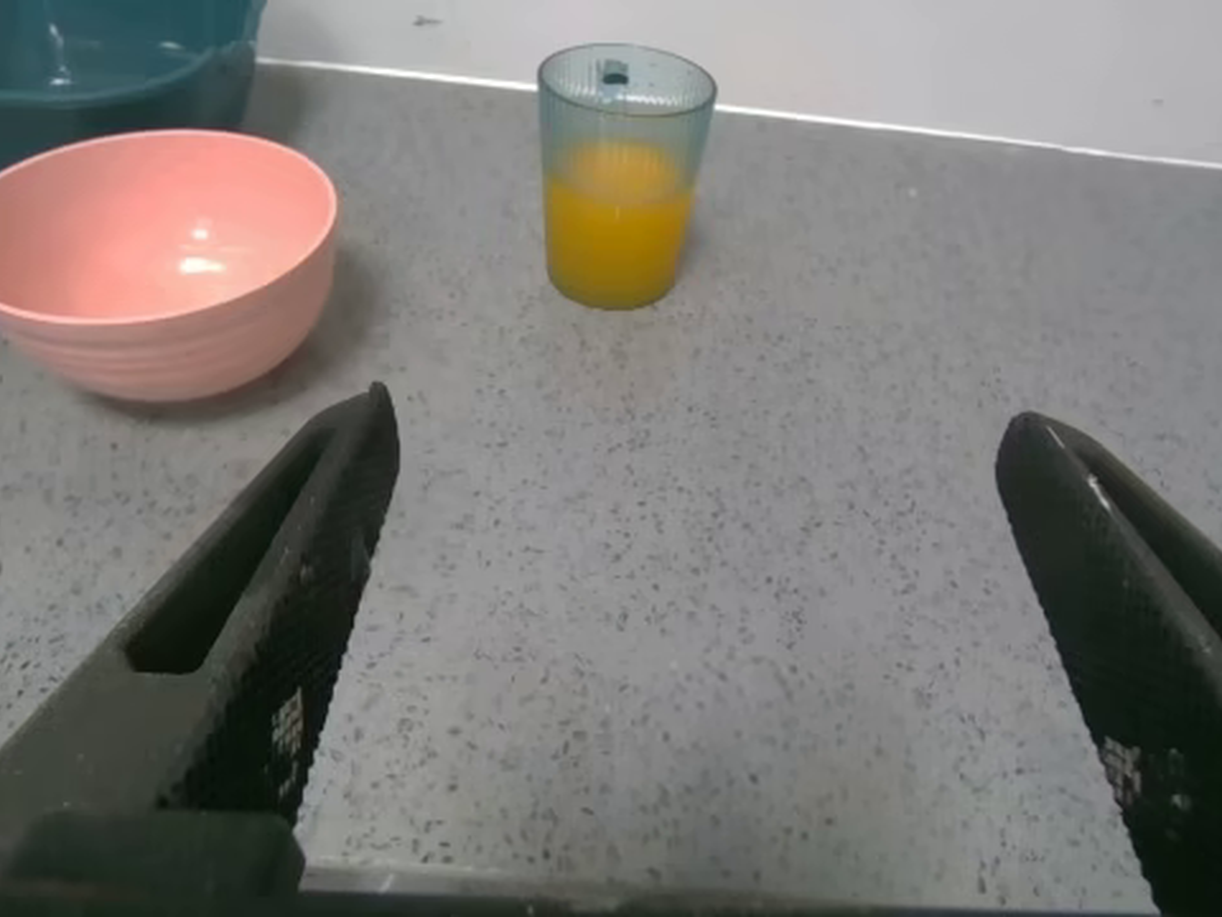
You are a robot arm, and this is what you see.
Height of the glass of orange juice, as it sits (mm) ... 109
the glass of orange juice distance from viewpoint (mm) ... 362
